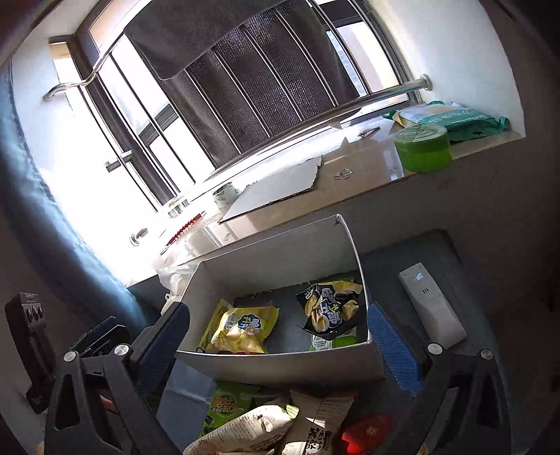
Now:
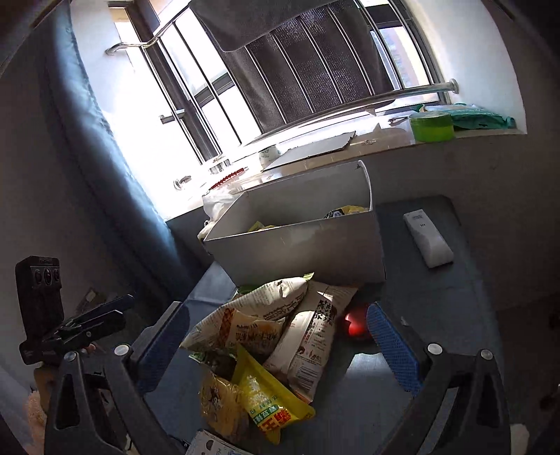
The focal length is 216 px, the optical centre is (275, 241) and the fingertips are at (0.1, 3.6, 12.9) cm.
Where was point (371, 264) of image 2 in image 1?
[367, 373]
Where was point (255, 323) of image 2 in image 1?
out of view
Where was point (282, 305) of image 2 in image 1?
[268, 438]
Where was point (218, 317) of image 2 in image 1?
[201, 451]
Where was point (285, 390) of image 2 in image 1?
out of view
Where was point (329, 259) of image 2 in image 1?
[315, 376]
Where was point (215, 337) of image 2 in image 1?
out of view
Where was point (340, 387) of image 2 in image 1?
out of view
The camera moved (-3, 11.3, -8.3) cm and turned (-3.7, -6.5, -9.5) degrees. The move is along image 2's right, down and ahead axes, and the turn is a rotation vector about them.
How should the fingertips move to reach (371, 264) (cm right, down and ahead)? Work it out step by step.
Same point in image 1: (367, 373)
Lens distortion: too large to triangulate
Depth by eye ≈ 26.3 cm
Right of the camera ≈ 12.5 cm
Down from the camera ≈ 2.9 cm
Offset = (right, down, depth) − fingertips = (12.5, 2.9, 26.3) − (0.1, 3.6, 12.9) = (12.4, -0.7, 13.4) cm
Between the fingers? no
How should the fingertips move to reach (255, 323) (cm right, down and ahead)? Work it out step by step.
Same point in image 1: out of view, so can't triangulate
Depth by eye ≈ 23.0 cm
Right of the camera ≈ -2.3 cm
Down from the camera ≈ 9.2 cm
Offset = (right, down, depth) − fingertips = (-2.3, 9.2, 23.0) − (0.1, 3.6, 12.9) = (-2.4, 5.6, 10.1) cm
Between the fingers? no
